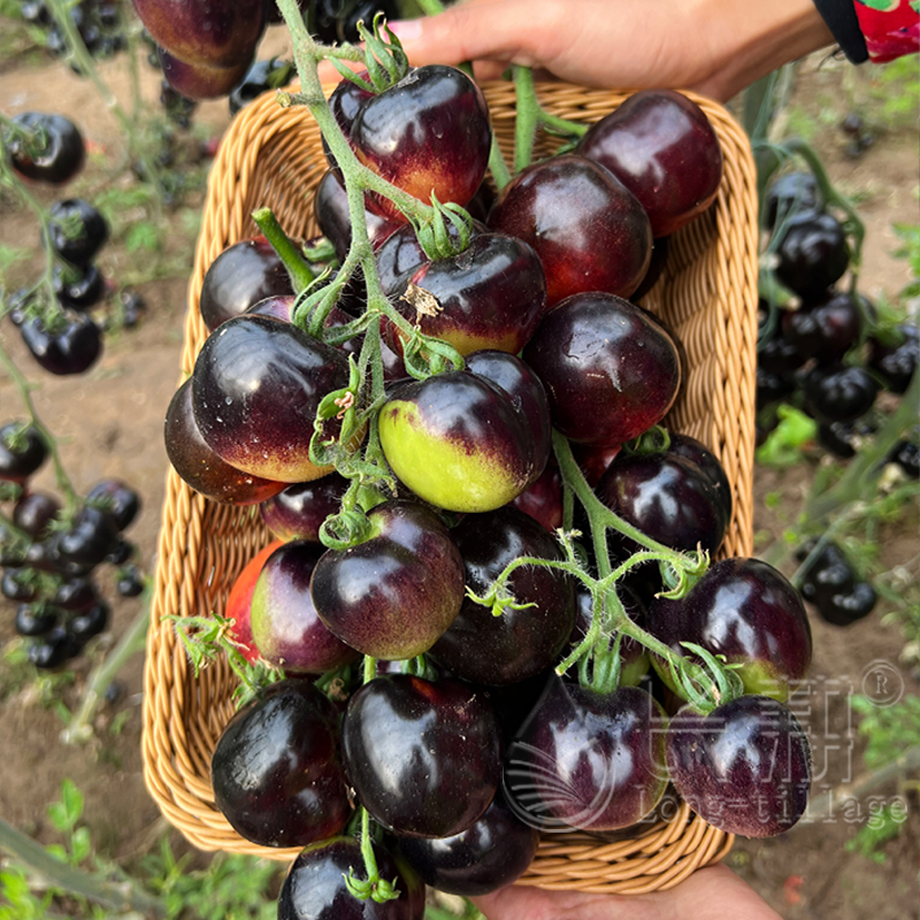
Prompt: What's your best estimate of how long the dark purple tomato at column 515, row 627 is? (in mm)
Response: 57 mm

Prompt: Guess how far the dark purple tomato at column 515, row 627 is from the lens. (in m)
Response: 0.40 m

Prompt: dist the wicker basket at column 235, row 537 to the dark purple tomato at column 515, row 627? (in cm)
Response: 18 cm

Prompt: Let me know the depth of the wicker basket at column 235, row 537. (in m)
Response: 0.54 m

